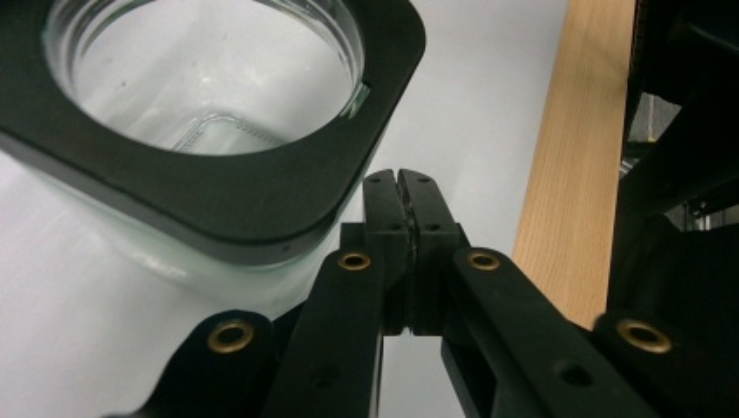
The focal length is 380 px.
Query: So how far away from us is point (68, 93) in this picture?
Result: 6.0 centimeters
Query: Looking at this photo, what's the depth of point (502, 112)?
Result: 20.9 centimeters
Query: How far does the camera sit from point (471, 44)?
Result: 22.7 centimeters
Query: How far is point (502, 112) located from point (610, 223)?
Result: 8.1 centimeters
